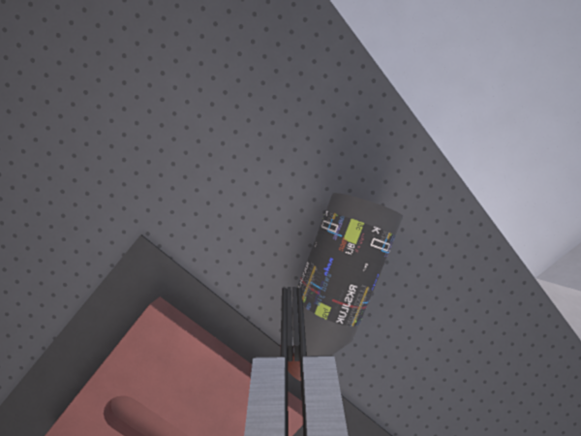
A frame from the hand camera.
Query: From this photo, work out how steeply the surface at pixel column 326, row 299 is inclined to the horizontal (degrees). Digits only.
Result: 22
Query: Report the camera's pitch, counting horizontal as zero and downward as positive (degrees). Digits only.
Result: 87
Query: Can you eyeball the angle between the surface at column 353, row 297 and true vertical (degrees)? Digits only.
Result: 76
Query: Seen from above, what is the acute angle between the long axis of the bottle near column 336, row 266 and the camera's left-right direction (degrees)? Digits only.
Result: 70
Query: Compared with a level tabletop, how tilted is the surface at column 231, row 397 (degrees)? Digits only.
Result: 0
